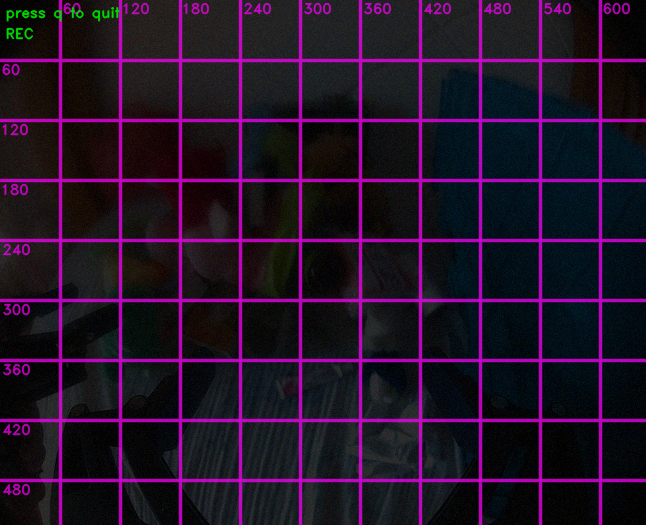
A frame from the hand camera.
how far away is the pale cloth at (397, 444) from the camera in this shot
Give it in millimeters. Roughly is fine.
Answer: 207 mm
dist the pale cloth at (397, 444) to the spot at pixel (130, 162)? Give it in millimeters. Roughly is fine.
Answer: 755 mm
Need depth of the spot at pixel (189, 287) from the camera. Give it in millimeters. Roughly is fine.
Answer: 322 mm
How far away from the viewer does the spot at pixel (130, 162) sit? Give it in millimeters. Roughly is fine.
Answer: 443 mm
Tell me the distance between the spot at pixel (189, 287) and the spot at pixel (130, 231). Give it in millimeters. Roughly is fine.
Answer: 197 mm
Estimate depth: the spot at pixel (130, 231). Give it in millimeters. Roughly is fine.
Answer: 359 mm
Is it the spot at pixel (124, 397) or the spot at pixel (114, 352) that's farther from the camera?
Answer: the spot at pixel (124, 397)
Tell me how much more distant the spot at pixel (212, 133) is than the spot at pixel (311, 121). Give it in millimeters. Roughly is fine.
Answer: 126 mm
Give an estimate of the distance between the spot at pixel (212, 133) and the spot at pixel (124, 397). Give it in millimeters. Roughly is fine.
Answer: 650 mm
